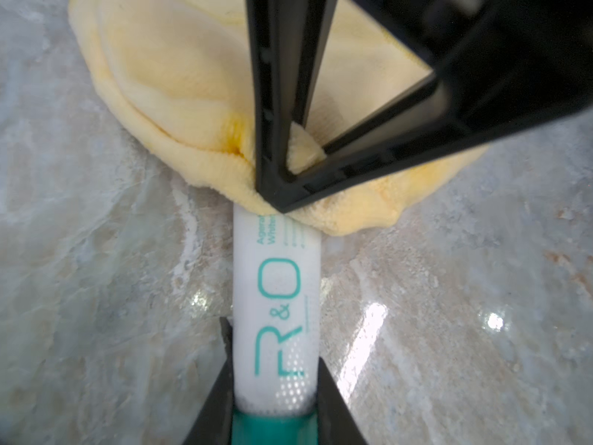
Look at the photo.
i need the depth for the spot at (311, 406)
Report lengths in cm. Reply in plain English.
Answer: 7.5 cm, roughly.
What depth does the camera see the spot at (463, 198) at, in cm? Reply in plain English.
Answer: About 15.0 cm from the camera.
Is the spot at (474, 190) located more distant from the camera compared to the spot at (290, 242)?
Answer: Yes.
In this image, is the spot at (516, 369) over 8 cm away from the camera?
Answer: Yes.
